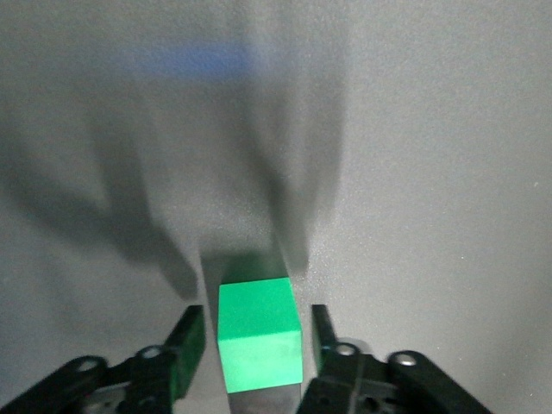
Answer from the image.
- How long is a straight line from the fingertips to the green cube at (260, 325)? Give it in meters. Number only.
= 0.037
